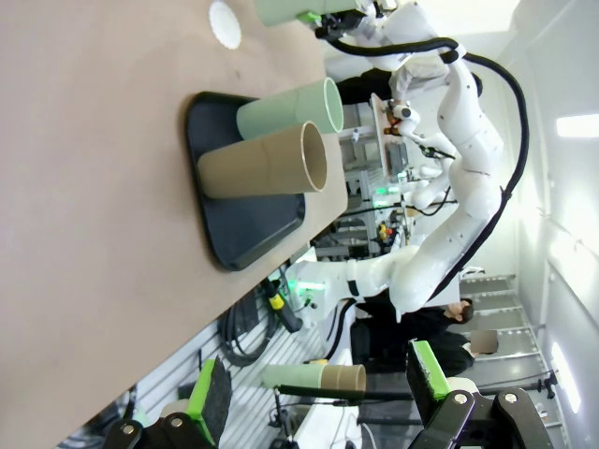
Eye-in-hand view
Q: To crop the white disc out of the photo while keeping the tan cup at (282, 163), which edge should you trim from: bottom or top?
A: top
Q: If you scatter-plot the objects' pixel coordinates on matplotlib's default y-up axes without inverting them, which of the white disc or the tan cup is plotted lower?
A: the white disc
